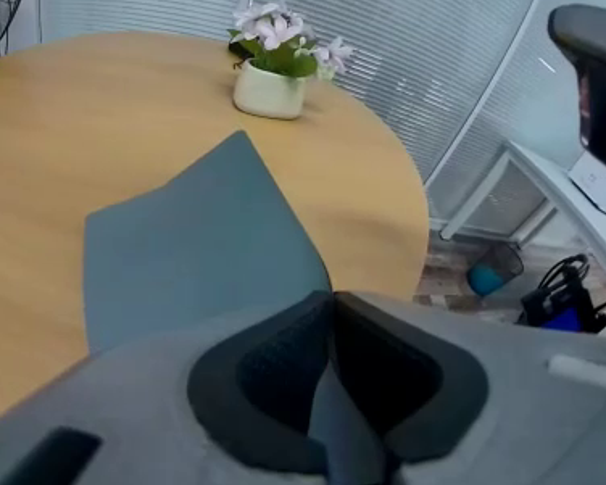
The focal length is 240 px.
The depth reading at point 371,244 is 26.6 cm.
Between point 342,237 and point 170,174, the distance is 19.8 cm.
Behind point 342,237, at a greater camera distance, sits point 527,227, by 122.0 cm.
